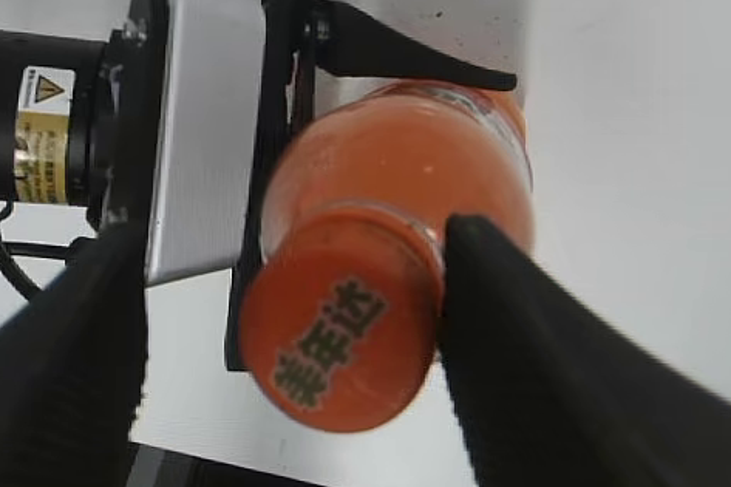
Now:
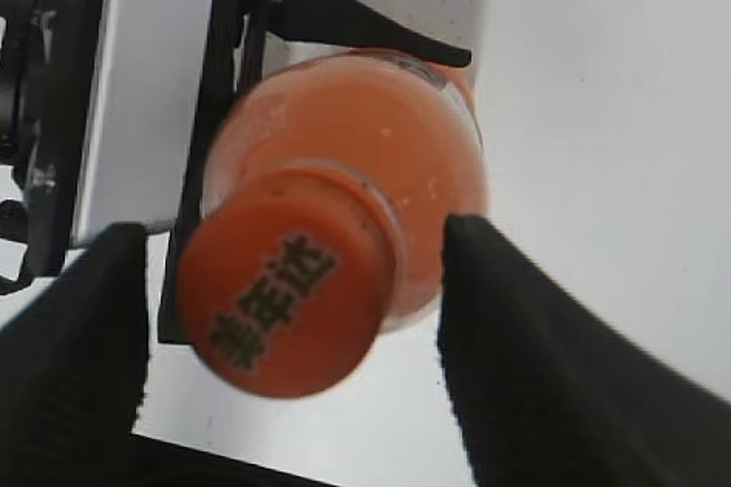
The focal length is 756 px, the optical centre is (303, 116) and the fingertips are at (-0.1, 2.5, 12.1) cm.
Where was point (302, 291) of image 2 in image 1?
[356, 333]
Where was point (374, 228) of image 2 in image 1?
[420, 267]
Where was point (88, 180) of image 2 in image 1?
[158, 222]
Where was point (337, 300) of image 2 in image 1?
[393, 339]
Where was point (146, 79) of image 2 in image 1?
[207, 127]
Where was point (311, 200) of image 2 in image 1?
[359, 244]
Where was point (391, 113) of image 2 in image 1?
[434, 150]
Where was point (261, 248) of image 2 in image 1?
[317, 292]
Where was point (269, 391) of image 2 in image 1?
[333, 427]
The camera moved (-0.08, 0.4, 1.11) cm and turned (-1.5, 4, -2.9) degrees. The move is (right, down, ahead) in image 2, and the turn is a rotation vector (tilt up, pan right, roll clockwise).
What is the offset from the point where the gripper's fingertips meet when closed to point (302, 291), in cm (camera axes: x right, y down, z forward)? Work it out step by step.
Match in image 1: (356, 333)
Lens distortion: small, but the point shifts too little to triangulate reliably
Depth by eye ≈ 10.2 cm
Right of the camera = (x - centre x) * depth / focal length = (302 - 303) * 10.2 / 756 = 0.0 cm
Down from the camera = (y - centre y) * depth / focal length = (291 - 116) * 10.2 / 756 = 2.4 cm
Offset = (right, down, depth) - fingertips = (0.0, 2.4, 10.2) - (-0.1, 2.5, 12.1) = (0.1, -0.1, -1.9) cm
Between the fingers? yes
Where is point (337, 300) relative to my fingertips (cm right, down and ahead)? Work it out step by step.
Match in image 1: (393, 339)
Lens distortion: small, but the point shifts too little to triangulate reliably
Depth by eye ≈ 10.2 cm
Right of the camera = (x - centre x) * depth / focal length = (337 - 303) * 10.2 / 756 = 0.5 cm
Down from the camera = (y - centre y) * depth / focal length = (300 - 116) * 10.2 / 756 = 2.5 cm
Offset = (right, down, depth) - fingertips = (0.5, 2.5, 10.2) - (-0.1, 2.5, 12.1) = (0.6, 0.0, -1.9) cm
Between the fingers? yes
